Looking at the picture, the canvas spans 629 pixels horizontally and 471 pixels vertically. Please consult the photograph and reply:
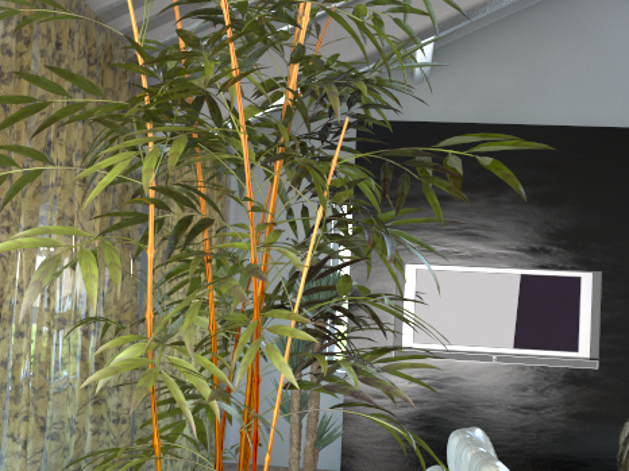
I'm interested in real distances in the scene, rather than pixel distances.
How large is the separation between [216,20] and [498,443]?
5.93 m

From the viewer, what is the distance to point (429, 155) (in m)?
2.42

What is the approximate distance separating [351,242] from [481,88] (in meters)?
7.38

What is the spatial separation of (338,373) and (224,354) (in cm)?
702

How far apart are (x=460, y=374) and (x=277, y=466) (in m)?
2.33

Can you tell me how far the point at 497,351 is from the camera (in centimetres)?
807

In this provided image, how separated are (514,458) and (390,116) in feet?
10.5

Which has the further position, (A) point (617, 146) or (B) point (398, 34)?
(A) point (617, 146)

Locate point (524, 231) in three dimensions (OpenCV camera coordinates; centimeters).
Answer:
(140, -3, 816)

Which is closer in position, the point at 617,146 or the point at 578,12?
the point at 617,146

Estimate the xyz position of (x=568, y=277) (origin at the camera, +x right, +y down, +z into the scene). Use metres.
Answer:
(1.67, 0.28, 8.07)

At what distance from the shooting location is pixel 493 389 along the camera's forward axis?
8.10 m

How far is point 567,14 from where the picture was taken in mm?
9938

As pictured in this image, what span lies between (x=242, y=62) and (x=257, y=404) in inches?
28.0

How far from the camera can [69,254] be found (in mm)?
11727

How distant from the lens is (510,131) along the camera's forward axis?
8.22 metres

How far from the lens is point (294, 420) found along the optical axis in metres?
6.92

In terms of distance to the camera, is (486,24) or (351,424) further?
(486,24)

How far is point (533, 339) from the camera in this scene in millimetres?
8062

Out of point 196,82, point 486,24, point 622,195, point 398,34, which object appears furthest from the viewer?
point 486,24

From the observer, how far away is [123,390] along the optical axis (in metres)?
12.6

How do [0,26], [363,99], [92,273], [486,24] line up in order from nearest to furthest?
[92,273] → [363,99] → [0,26] → [486,24]

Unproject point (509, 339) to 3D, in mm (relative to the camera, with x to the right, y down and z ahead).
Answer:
(1288, 691, 8072)
